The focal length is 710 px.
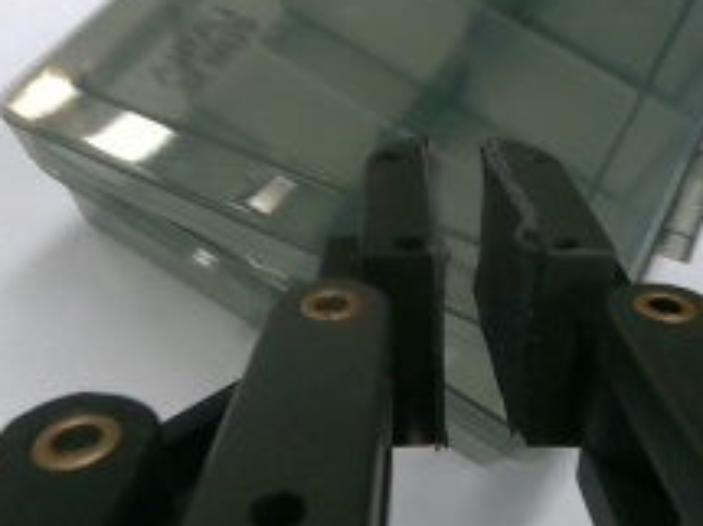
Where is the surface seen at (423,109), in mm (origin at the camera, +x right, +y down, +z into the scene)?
(18, -37, 171)

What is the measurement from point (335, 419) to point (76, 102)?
0.121m

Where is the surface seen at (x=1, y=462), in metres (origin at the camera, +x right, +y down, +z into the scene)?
(-0.030, 0.017, 0.063)

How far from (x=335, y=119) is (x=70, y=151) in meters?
0.057

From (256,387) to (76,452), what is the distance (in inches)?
0.66

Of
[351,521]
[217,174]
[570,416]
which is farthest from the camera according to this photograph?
[217,174]

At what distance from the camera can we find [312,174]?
15.7 centimetres

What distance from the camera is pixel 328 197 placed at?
155 mm

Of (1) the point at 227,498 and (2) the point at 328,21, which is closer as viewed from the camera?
(1) the point at 227,498

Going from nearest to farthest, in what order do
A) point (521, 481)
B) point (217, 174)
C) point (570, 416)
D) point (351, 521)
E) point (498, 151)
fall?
1. point (351, 521)
2. point (570, 416)
3. point (498, 151)
4. point (217, 174)
5. point (521, 481)

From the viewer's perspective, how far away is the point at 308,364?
7.1cm

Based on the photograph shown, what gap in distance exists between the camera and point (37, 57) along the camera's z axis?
0.714 feet

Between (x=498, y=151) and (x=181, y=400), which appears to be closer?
(x=498, y=151)

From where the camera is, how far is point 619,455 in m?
0.079

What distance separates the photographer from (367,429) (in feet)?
0.205

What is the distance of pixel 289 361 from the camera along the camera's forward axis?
7.2 cm

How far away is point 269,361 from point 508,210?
0.140 feet

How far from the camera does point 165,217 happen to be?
0.164 m

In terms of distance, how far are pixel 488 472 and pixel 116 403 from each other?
0.416ft

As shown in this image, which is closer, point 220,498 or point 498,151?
point 220,498

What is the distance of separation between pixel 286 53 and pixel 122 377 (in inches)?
3.47

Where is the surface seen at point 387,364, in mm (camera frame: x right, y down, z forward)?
(4, 10, 72)

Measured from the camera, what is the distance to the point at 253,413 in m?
0.065
